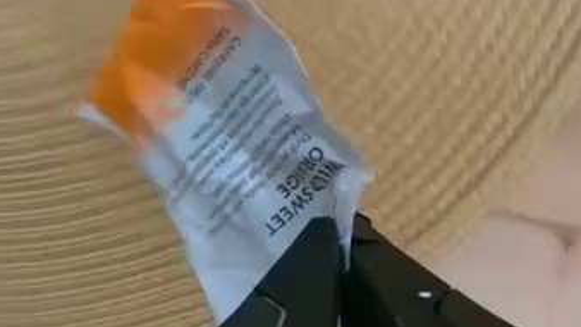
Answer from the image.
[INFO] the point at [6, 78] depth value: 142 millimeters.
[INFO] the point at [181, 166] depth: 124 millimeters.
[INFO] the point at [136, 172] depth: 150 millimeters.
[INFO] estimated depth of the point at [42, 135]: 146 millimeters.
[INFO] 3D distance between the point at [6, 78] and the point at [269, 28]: 75 millimeters.
